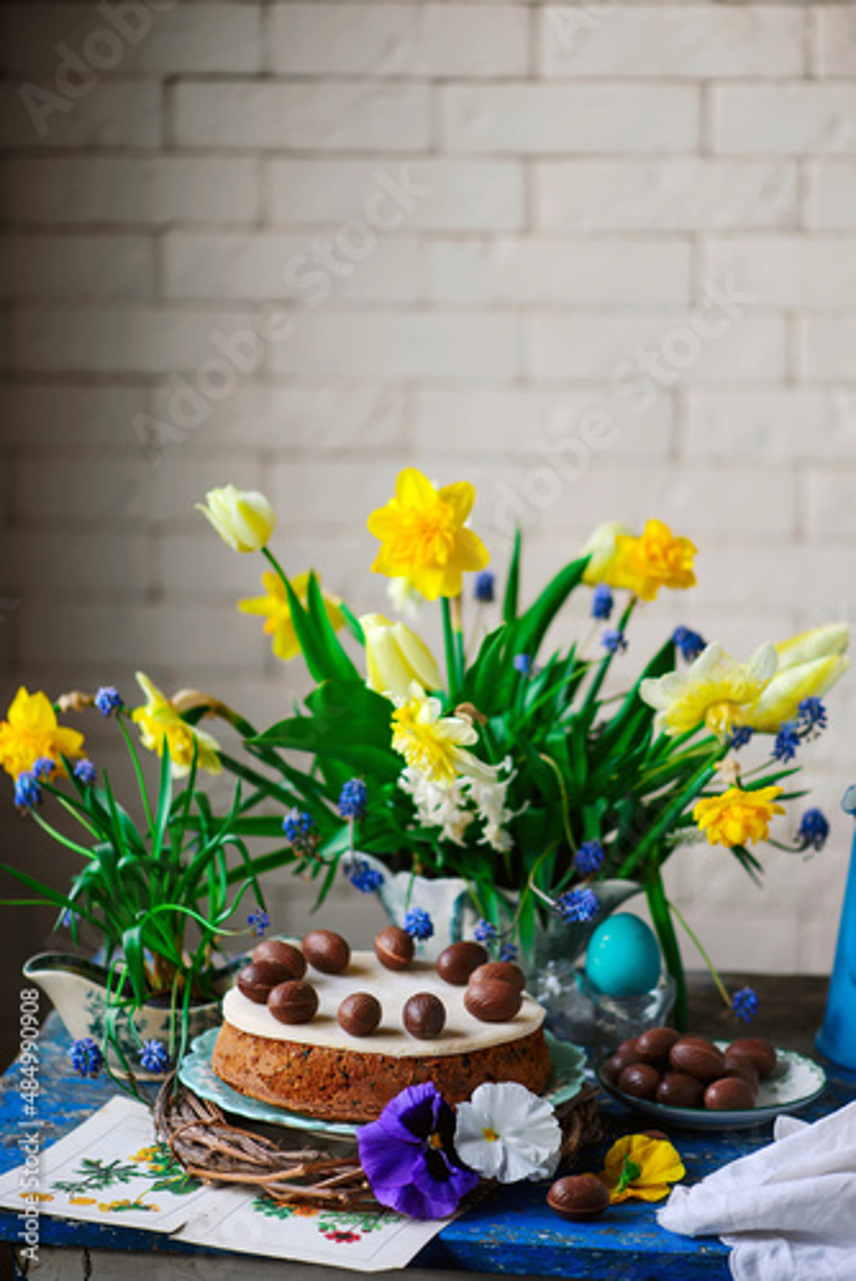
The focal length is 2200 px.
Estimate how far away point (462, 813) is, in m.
1.465
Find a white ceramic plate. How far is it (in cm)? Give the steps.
Pixel: (293, 1120)
Opposite edges: (185, 1085), (580, 1079)
Apparent size = sqrt((580 - 185)^2 + (1085 - 1079)^2) = 395 px
Real size ≈ 24.2 cm
Distance from the camera = focal length * real size / apparent size = 2200 * 24.2 / 395 = 134.8 cm
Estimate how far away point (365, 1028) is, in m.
1.286
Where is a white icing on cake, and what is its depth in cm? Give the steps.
Pixel: (393, 1013)
Opposite edges: (224, 1005), (542, 1020)
Apparent size = sqrt((542 - 224)^2 + (1020 - 1005)^2) = 318 px
Real size ≈ 19.1 cm
Distance from the camera = focal length * real size / apparent size = 2200 * 19.1 / 318 = 132.1 cm
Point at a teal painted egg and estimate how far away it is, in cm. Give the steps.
Pixel: (624, 956)
Opposite edges: (618, 995), (626, 913)
Apparent size = sqrt((626 - 618)^2 + (995 - 913)^2) = 82 px
Real size ≈ 5.6 cm
Distance from the camera = focal length * real size / apparent size = 2200 * 5.6 / 82 = 150.2 cm
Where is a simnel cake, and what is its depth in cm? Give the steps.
Pixel: (375, 1026)
Opposite edges: (221, 1028), (542, 1023)
Apparent size = sqrt((542 - 221)^2 + (1028 - 1023)^2) = 321 px
Real size ≈ 19.0 cm
Distance from the camera = focal length * real size / apparent size = 2200 * 19.0 / 321 = 130.2 cm
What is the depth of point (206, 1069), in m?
1.357
